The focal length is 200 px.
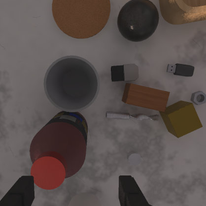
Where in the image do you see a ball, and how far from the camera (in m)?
(138,19), 0.266 m

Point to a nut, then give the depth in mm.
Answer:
(202, 99), 335 mm

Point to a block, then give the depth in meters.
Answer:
(145, 97), 0.295 meters

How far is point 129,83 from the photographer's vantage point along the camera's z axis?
11.61 inches

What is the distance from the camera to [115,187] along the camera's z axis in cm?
34.9

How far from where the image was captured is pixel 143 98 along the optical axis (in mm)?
295

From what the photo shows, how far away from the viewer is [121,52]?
0.325 m

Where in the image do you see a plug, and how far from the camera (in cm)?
(124, 72), 31.1 cm

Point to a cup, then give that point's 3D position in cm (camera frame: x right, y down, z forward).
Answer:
(71, 83), at (-5.0, -3.0, 32.2)

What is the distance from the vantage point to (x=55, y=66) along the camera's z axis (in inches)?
10.09

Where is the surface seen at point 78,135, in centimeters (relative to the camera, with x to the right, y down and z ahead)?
(-2.7, 3.5, 21.8)

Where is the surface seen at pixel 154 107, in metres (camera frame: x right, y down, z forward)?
(0.074, 0.007, 0.297)

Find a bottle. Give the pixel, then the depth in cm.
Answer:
(58, 149), 19.0 cm

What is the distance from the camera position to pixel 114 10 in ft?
1.040

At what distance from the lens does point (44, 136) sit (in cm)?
20.5

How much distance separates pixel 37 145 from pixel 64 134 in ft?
0.096

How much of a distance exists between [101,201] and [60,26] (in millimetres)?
297

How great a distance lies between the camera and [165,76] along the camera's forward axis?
333mm
